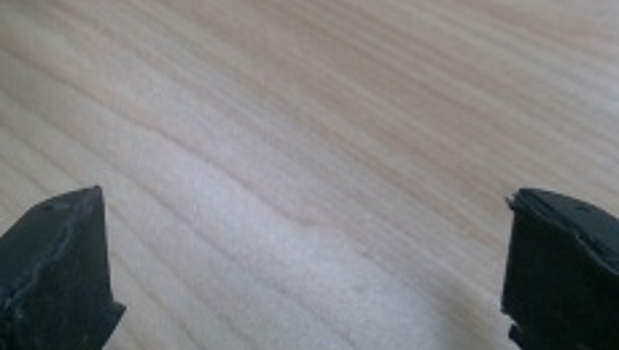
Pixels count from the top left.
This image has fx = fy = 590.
1. Tell me the distance from the viewpoint to the spot at (74, 111).
approx. 0.142 m
2. Give me the range from the camera to the spot at (17, 84).
approx. 0.146 m
3. How far into the scene is the spot at (579, 60), counting from the camera?
approx. 0.152 m
4. Let me know how far beyond the spot at (539, 214) the spot at (248, 294) sits along the viewing direction.
approx. 0.032 m
5. How far would I have to move to get from the spot at (74, 111) to the spot at (445, 179) in a straight line?
approx. 0.091 m
6. If I'm looking through this camera, how far away is the spot at (95, 227)?
approx. 0.085 m
